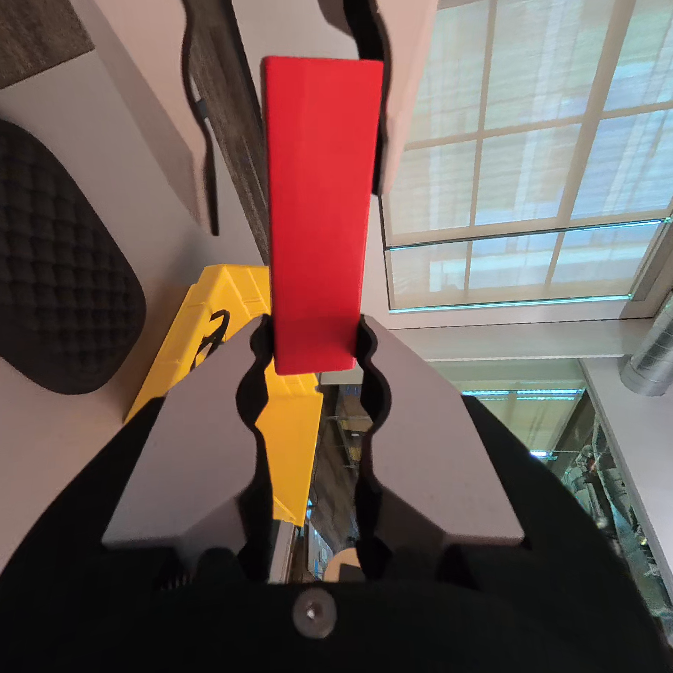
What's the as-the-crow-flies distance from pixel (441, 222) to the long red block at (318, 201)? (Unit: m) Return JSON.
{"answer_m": 3.21}
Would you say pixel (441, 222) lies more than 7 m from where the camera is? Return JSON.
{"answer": false}
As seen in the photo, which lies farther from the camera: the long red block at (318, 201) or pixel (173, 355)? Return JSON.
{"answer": "pixel (173, 355)"}
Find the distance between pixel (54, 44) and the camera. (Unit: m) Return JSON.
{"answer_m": 1.10}
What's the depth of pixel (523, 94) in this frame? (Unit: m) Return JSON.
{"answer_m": 2.44}
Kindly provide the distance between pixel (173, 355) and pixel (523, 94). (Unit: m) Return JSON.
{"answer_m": 2.87}
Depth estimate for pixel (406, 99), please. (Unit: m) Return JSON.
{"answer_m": 0.11}
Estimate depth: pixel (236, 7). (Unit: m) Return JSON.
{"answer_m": 2.16}
